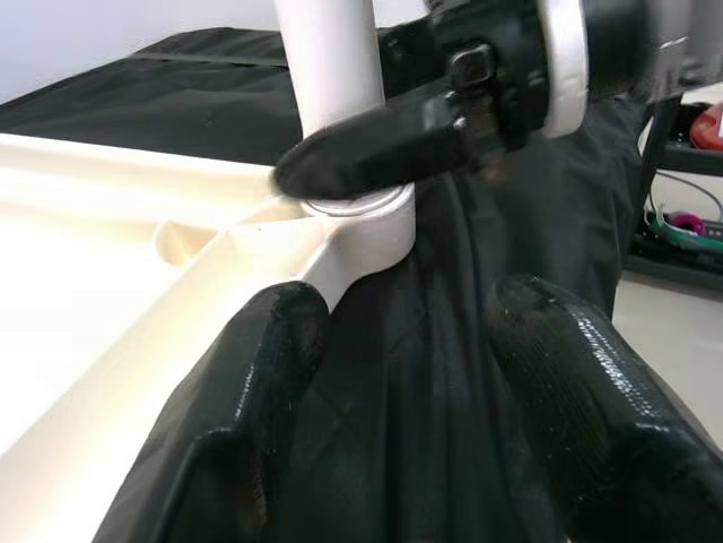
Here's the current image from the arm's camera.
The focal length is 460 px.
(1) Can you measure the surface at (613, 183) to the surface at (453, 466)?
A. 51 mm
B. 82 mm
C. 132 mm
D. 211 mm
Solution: D
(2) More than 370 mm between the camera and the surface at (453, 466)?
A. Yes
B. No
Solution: B
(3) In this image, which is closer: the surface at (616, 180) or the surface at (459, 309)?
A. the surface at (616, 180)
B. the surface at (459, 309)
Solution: B
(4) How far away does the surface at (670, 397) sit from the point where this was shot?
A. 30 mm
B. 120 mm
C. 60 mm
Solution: C
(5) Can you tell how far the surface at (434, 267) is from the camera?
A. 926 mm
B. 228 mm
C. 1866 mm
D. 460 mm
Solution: B
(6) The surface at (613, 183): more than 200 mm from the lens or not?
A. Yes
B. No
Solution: A
